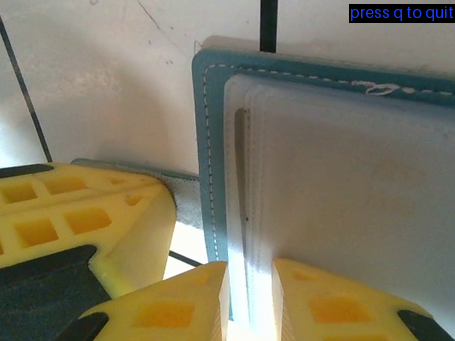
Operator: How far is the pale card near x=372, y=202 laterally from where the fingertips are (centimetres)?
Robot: 2.5cm to the right
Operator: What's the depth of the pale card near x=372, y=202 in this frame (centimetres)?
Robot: approximately 7.1cm
